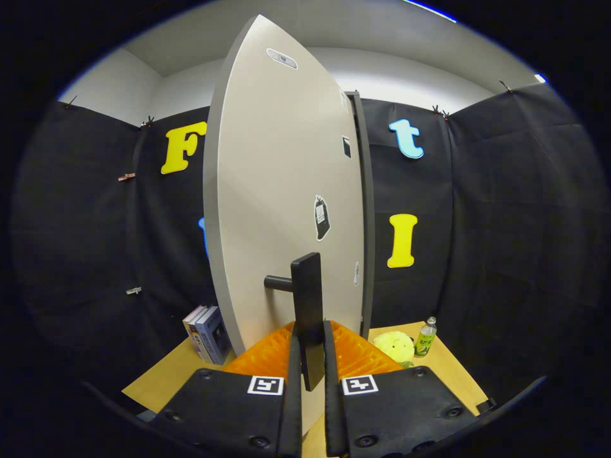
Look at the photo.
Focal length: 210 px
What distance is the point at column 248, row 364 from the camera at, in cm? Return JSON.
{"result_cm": 8.6}
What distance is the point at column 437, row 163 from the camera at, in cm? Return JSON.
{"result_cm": 90.0}
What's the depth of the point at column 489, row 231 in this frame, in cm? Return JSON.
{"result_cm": 69.3}
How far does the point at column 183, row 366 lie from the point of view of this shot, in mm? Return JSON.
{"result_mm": 499}
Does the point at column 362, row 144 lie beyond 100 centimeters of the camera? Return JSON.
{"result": false}
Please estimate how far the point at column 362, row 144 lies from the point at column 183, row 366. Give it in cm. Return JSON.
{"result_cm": 98.6}
